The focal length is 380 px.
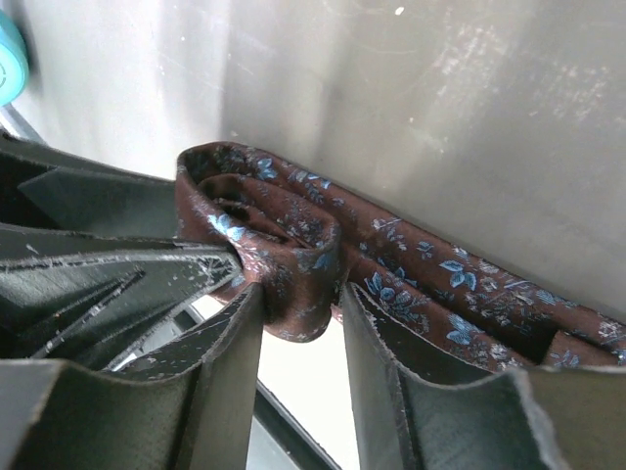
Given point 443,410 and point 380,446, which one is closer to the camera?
point 443,410

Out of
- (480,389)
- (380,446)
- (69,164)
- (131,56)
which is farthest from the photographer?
(131,56)

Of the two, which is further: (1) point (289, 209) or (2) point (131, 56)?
(2) point (131, 56)

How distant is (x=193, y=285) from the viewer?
5.56 inches

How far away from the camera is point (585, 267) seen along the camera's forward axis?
0.325 ft

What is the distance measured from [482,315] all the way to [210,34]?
0.507 feet

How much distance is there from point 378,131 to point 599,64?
0.060m

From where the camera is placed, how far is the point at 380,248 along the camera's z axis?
5.29 inches

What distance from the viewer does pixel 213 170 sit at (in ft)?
0.540

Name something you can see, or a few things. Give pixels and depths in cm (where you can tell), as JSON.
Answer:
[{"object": "roll", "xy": [289, 245]}, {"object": "loose length", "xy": [460, 284], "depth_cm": 11.9}]

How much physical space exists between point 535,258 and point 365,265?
0.053 m

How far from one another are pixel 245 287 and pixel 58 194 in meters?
0.082

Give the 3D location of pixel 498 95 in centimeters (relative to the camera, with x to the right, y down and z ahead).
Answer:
(4.8, -3.7, 9.9)

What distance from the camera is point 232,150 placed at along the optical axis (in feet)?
0.542

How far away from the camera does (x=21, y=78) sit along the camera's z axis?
30.8 centimetres

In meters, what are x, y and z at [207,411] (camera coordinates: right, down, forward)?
(-0.018, 0.030, 0.066)

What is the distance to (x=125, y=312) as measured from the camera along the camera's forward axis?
0.138m

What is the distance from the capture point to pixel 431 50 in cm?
10.6
